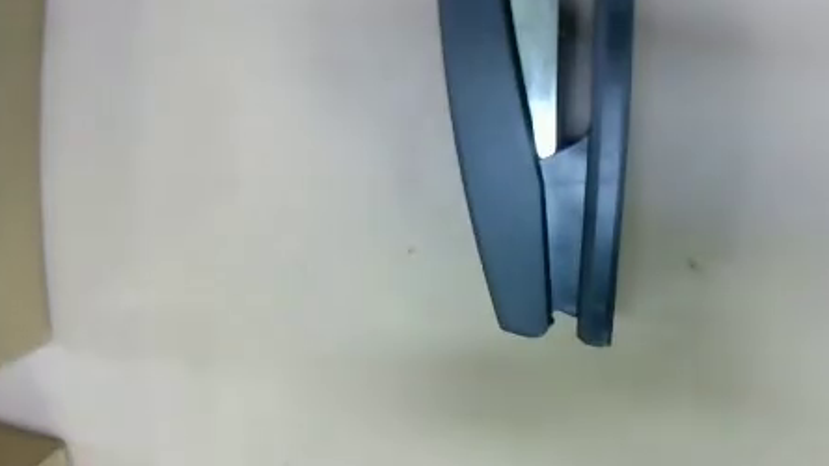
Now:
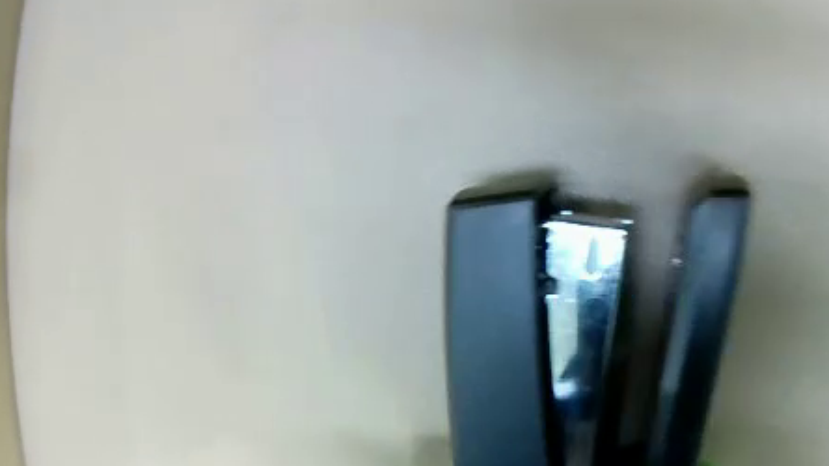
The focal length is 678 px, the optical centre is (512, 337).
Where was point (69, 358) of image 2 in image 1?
[89, 165]
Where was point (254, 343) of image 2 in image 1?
[237, 109]
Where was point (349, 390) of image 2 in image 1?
[309, 128]
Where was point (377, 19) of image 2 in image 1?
out of view
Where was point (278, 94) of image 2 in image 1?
out of view
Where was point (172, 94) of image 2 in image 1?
out of view
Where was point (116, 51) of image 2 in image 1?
out of view
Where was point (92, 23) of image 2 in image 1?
out of view
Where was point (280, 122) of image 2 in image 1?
out of view
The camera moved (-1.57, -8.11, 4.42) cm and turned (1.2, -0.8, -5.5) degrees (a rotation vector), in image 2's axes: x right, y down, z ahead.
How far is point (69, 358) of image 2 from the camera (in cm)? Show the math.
In image 1: (89, 165)
Lens distortion: too large to triangulate
Depth by eye ≈ 17.3 cm
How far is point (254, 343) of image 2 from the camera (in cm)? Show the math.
In image 1: (237, 109)
Lens distortion: too large to triangulate
Depth by eye ≈ 16.2 cm
